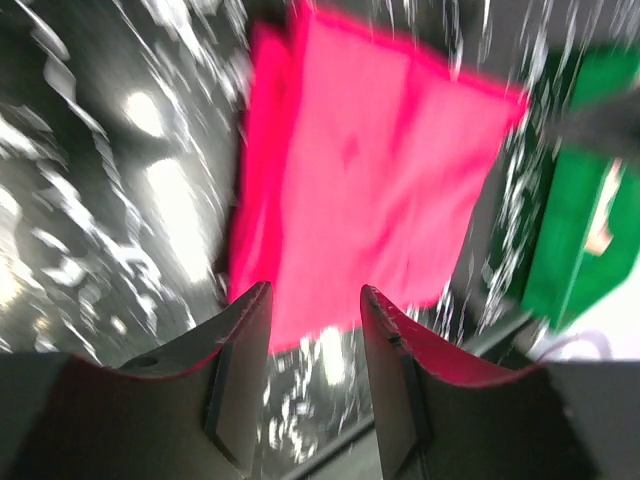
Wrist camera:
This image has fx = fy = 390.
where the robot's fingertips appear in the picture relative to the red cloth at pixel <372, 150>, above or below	below
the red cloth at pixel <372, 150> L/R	right
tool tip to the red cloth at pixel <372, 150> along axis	14.5 centimetres
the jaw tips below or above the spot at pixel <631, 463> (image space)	above
